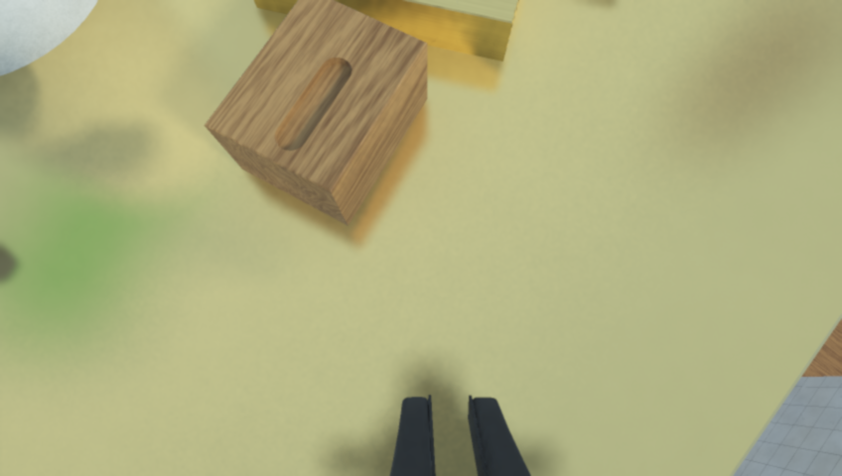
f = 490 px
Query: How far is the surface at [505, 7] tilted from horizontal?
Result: 0 deg
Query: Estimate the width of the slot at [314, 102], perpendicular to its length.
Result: 11 mm
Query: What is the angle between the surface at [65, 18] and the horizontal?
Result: 89 deg
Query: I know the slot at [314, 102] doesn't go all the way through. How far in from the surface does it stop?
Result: 4 mm
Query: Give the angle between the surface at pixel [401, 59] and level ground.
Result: 0 deg
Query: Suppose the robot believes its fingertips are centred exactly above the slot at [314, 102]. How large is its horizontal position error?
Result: 106 mm
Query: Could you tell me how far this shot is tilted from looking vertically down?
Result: 16 deg
